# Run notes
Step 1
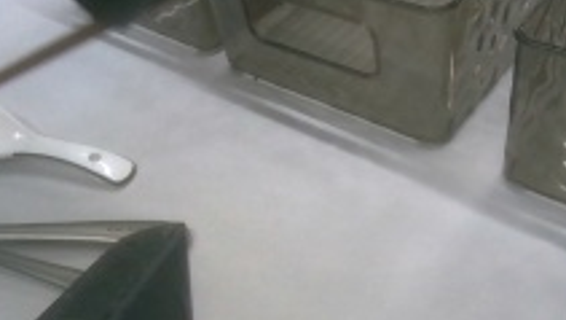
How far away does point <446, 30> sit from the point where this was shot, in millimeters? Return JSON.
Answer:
{"answer_mm": 243}
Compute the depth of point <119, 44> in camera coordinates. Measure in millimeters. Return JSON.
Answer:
{"answer_mm": 411}
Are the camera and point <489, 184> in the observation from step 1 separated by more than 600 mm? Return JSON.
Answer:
{"answer": false}
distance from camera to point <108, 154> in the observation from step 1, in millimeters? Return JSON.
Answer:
{"answer_mm": 321}
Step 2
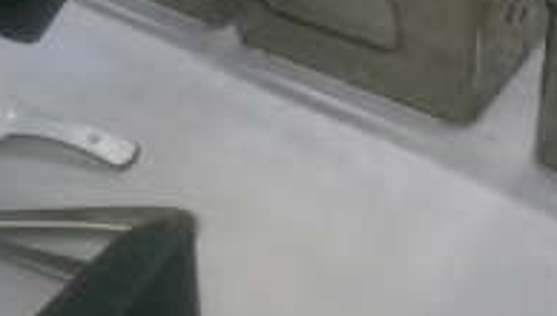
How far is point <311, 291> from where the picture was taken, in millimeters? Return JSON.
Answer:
{"answer_mm": 240}
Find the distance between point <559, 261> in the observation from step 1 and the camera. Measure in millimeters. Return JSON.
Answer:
{"answer_mm": 229}
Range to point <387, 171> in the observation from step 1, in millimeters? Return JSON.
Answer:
{"answer_mm": 284}
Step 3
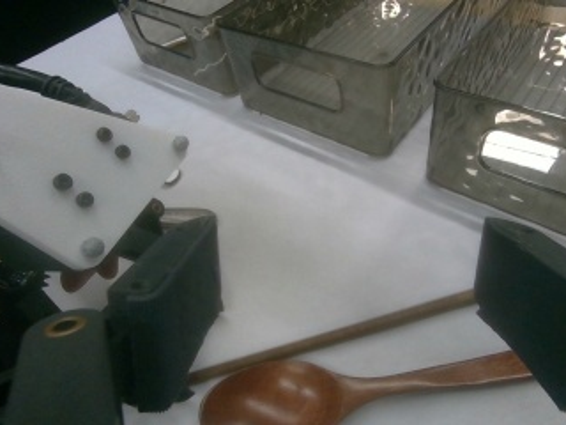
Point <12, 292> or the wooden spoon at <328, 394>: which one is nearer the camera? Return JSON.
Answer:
{"answer": "point <12, 292>"}
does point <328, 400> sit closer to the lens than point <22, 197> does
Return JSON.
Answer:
{"answer": false}
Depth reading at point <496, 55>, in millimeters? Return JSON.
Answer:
{"answer_mm": 279}
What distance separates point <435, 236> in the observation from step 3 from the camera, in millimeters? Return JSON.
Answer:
{"answer_mm": 233}
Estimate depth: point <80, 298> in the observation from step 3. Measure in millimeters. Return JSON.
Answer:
{"answer_mm": 253}
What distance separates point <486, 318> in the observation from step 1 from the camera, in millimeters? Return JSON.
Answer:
{"answer_mm": 217}
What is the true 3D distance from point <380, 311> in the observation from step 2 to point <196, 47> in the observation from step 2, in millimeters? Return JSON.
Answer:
{"answer_mm": 206}
